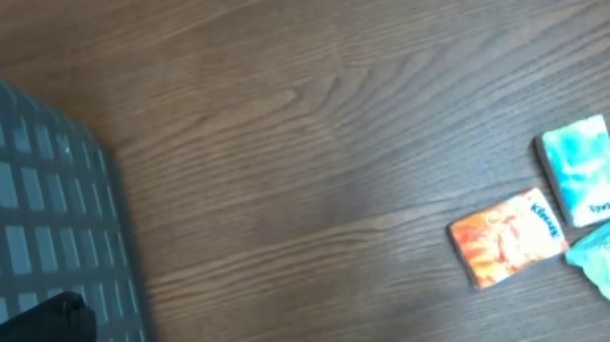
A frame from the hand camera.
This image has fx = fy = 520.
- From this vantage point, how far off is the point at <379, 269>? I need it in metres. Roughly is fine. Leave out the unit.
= 0.41
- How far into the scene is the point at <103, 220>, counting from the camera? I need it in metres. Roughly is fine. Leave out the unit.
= 0.41
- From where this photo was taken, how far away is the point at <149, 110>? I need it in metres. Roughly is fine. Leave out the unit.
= 0.47
